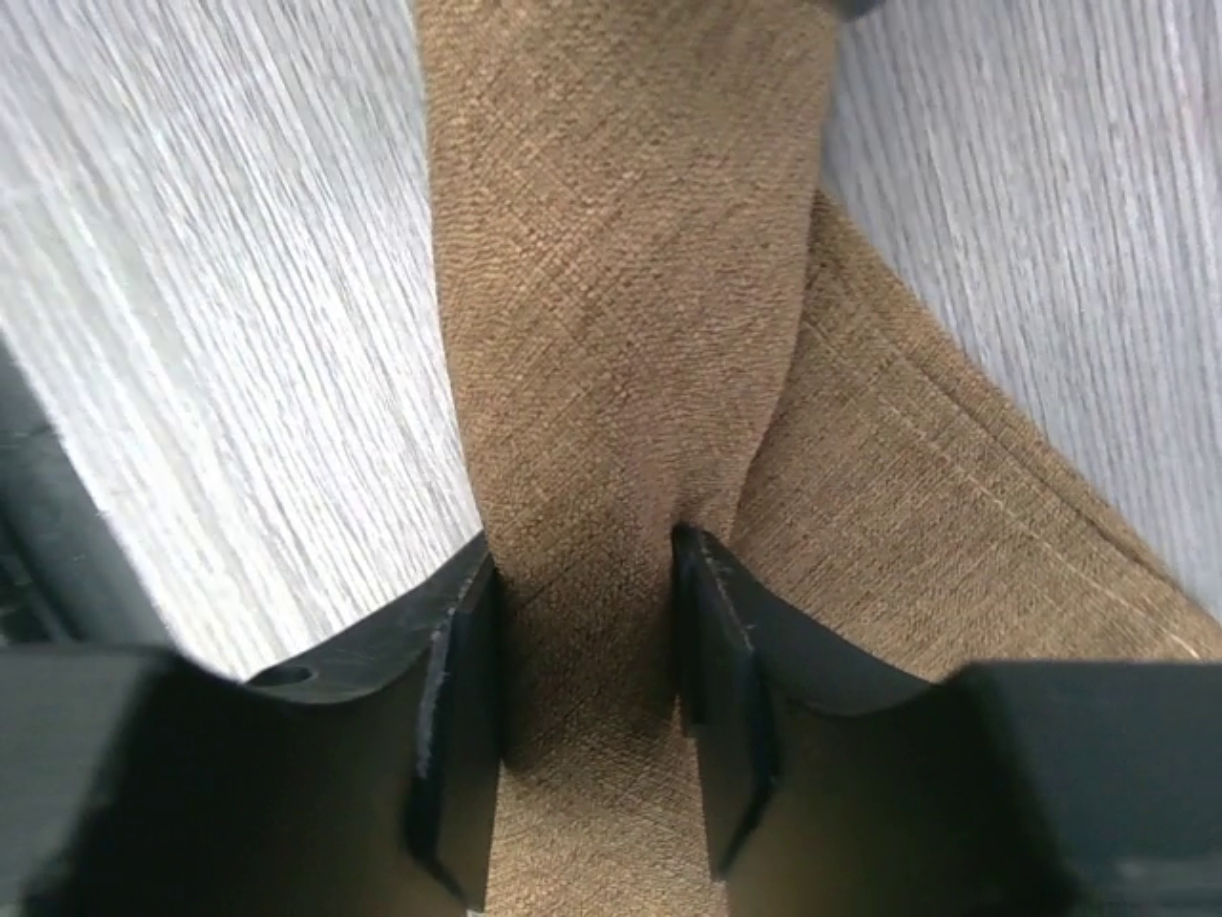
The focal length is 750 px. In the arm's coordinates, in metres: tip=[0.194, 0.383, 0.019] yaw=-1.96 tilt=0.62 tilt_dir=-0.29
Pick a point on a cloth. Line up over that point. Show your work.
Cloth: pixel (680, 344)
Spot straight below the gripper: (599, 547)
Gap right in the picture ≈ 0.014 m
Gap up in the picture ≈ 0.042 m
Picture right, in the arm's axes = (cos(yaw), sin(yaw)) = (cos(-1.96), sin(-1.96)) = (-0.379, -0.925)
Picture up, in the arm's axes = (-sin(yaw), cos(yaw)) = (0.925, -0.379)
Move = gap right * picture right + gap up * picture up = 0.014 * (-0.379, -0.925) + 0.042 * (0.925, -0.379) = (0.034, -0.029) m
Target = tip + move = (0.194, 0.383) + (0.034, -0.029) = (0.228, 0.354) m
Length of the move = sqrt(0.034^2 + (-0.029)^2) = 0.045 m
Lined up already (within 0.02 m)? 0.045 >= 0.02, so no
